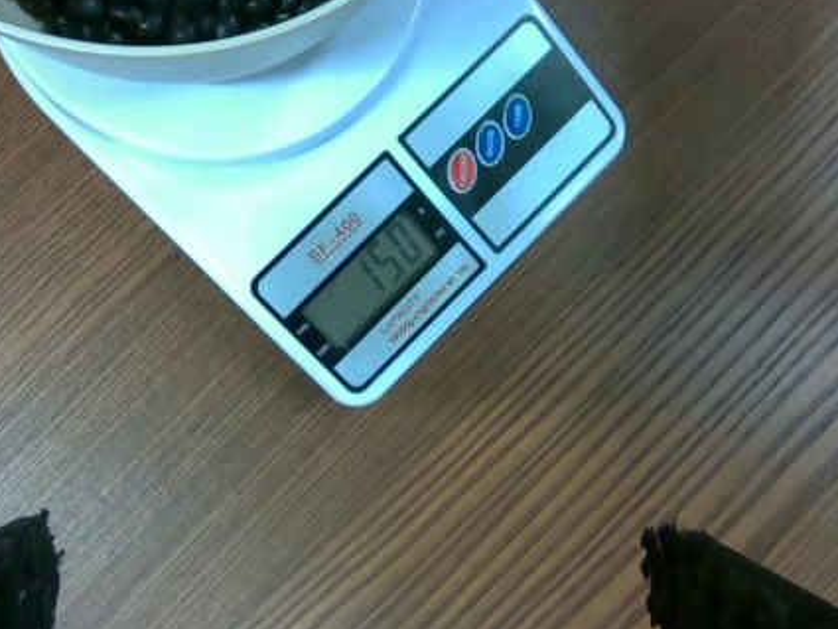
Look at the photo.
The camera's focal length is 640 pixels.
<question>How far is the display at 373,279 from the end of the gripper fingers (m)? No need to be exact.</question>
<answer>0.14 meters.</answer>
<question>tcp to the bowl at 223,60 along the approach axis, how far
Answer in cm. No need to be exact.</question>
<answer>8 centimeters.</answer>
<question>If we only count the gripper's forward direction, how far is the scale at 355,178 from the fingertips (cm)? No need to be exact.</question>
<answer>15 centimeters.</answer>
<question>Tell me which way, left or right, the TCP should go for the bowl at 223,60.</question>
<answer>Left.</answer>
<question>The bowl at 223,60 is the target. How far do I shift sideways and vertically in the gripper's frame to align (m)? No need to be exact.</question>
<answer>0.03 meters left, 0.06 meters up.</answer>
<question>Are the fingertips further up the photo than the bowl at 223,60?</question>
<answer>No.</answer>
